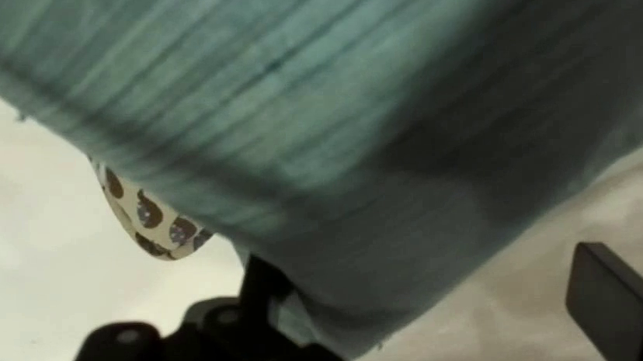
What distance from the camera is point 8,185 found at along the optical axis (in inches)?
13.59

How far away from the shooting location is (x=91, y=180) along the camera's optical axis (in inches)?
13.69

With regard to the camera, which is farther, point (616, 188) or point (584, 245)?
point (616, 188)

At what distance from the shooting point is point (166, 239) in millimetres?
244

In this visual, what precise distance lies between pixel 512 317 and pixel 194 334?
0.195 metres

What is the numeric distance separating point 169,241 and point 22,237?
6.81 inches

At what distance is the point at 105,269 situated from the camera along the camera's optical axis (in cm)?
37.8

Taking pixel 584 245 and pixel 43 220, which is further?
pixel 43 220

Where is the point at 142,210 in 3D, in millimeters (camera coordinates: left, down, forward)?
(73, 12, 231)

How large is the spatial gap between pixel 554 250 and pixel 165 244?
0.605 feet

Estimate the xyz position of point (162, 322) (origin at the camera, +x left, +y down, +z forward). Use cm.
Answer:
(11.3, 10.2, 40.1)

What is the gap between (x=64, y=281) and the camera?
14.98 inches

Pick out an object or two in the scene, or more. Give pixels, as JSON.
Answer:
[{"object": "blue pillow", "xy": [202, 61]}]

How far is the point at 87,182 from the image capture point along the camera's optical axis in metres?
0.348

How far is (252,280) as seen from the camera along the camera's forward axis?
0.131 m

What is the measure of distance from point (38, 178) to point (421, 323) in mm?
242

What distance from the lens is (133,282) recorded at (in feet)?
1.263

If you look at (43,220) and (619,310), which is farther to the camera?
(43,220)
